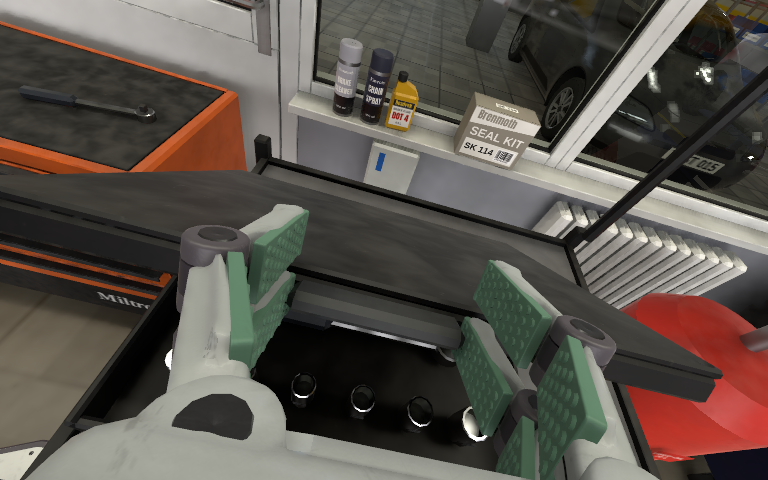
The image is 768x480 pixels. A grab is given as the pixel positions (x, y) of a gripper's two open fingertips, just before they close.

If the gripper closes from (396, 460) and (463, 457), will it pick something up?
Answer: No

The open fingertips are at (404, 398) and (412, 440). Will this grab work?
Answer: Yes

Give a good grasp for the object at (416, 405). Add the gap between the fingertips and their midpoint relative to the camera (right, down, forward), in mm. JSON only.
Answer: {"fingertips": [[397, 395], [424, 441]], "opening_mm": 47, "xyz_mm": [27, 177, 300]}

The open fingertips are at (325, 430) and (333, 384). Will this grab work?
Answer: No

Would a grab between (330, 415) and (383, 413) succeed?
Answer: Yes

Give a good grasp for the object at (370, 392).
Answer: [[340, 391], [375, 422]]

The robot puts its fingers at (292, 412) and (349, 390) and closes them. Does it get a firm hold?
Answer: No

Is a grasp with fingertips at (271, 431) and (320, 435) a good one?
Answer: No

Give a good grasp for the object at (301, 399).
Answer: [[279, 393], [324, 396]]

